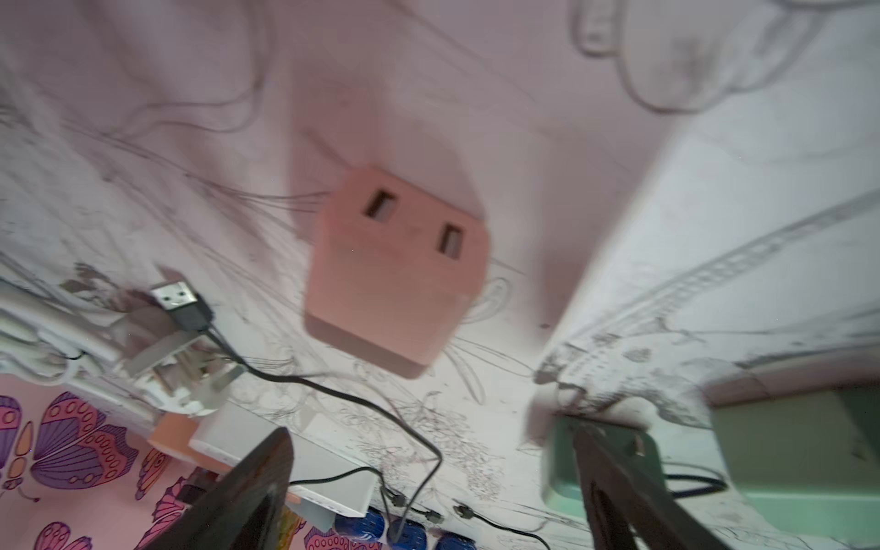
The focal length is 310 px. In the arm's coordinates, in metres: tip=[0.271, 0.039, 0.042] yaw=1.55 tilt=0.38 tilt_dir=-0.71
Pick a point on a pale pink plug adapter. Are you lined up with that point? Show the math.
Pale pink plug adapter: at (401, 250)
Where the gripper would land: (458, 337)
Error right in the image ~ -0.012 m
Error up in the image ~ 0.057 m
Image right, in the arm's axes = (cos(yaw), sin(yaw)) = (cos(1.55), sin(1.55)) = (0.021, 1.000)
Image up, in the arm's axes = (-sin(yaw), cos(yaw)) = (-1.000, 0.021)
Move = error right * image right + error up * image up = -0.012 * (0.021, 1.000) + 0.057 * (-1.000, 0.021) = (-0.057, -0.011) m
Goal = tip + move = (0.271, 0.039) + (-0.057, -0.011) = (0.214, 0.028) m
Distance to move = sqrt((-0.057)**2 + (-0.011)**2) = 0.058 m
Lined up (within 0.02 m)? 0.058 >= 0.02, so no
